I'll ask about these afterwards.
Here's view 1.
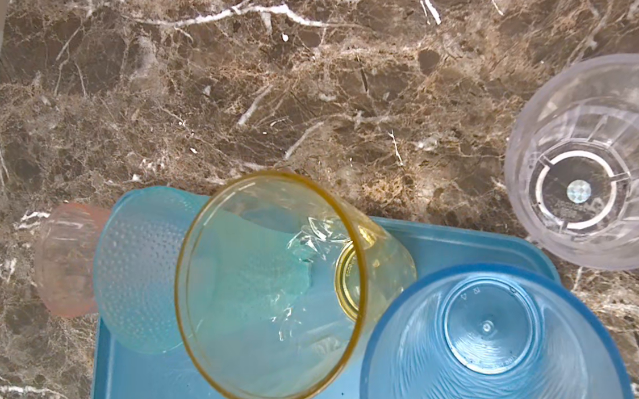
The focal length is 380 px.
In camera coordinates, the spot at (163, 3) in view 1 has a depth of 40 centimetres.
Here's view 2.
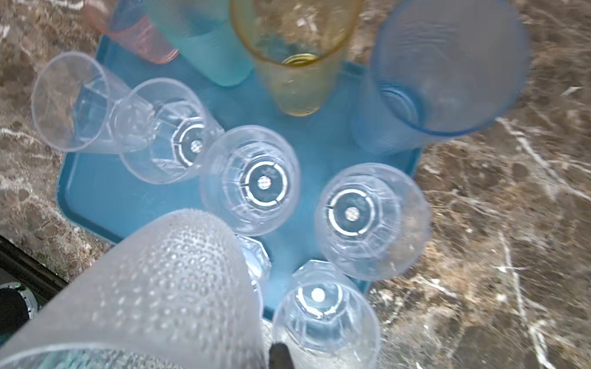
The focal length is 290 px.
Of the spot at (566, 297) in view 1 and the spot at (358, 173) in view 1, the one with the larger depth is the spot at (358, 173) in view 1.
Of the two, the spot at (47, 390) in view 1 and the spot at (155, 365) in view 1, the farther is the spot at (47, 390) in view 1.
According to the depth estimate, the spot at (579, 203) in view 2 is 31 centimetres from the camera.
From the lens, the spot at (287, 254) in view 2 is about 32 centimetres away.
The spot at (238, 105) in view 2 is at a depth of 33 centimetres.
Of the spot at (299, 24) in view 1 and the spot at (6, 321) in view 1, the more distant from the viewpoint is the spot at (6, 321) in view 1.
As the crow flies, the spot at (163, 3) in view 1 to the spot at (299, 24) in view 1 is 15 centimetres.
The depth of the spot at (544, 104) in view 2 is 32 centimetres.
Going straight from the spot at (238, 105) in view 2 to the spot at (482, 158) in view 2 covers 26 centimetres.
